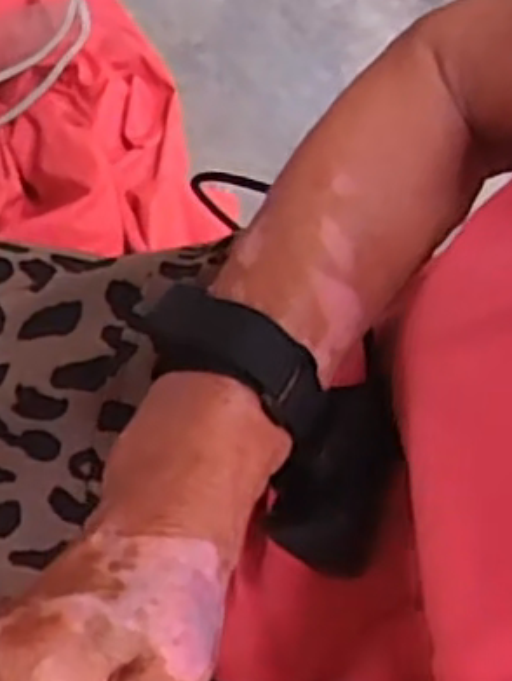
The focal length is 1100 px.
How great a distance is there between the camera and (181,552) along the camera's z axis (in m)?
0.34

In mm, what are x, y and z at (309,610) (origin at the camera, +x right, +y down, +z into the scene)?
(18, 94, 404)

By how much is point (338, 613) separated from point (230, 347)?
0.324 ft

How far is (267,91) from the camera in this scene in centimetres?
108.7

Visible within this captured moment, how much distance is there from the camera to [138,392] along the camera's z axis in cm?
46.7

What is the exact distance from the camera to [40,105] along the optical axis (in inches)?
39.55

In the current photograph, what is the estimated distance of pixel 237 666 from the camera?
43.2 centimetres

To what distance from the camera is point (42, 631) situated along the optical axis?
302 millimetres

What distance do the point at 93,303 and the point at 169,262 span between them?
0.05 meters

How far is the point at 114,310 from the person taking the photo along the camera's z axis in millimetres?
483

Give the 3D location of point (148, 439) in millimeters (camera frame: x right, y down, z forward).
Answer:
(-36, 32, 370)

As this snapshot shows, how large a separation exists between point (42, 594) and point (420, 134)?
0.21 m

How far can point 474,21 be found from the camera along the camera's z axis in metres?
0.42

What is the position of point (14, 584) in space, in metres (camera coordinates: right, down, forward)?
(-0.105, 0.104, 0.482)

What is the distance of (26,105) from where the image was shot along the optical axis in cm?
101.0
